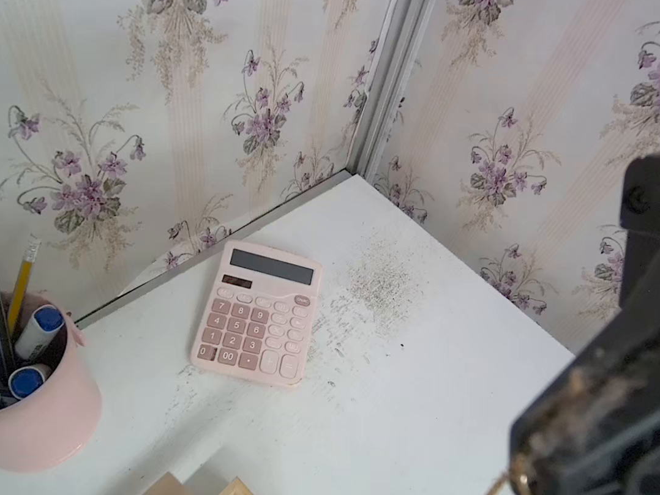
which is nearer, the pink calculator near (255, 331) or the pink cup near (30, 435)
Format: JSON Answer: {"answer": "pink cup"}
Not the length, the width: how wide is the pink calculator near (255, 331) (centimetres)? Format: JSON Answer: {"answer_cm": 11.8}
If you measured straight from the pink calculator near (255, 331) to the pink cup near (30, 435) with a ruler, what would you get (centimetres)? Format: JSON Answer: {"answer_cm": 20.8}
